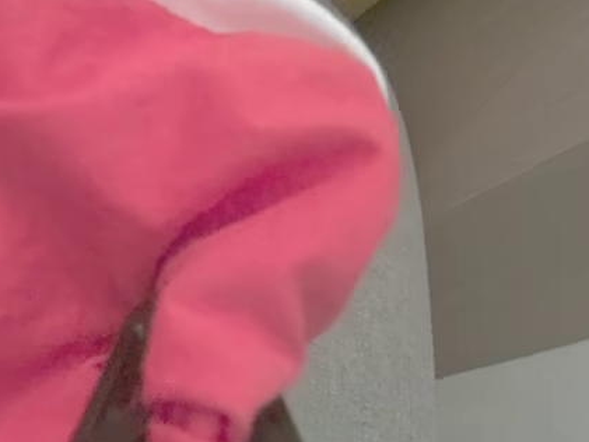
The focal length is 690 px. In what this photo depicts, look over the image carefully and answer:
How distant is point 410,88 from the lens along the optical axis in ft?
1.63

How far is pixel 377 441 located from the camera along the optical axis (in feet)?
0.95

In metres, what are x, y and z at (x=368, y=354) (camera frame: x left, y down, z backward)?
(-0.032, 0.059, -0.307)

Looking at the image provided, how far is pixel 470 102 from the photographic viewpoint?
17.83 inches

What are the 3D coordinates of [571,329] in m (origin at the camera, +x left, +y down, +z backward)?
(-0.218, 0.088, -0.589)

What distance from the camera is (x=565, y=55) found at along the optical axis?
16.32 inches

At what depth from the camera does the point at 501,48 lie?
1.473ft

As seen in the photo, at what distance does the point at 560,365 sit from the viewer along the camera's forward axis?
24.77 inches

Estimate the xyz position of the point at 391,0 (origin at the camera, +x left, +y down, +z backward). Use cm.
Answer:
(-6.9, -16.2, -54.0)

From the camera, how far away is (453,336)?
592 mm

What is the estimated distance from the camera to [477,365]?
660 mm

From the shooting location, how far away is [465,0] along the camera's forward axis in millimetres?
486
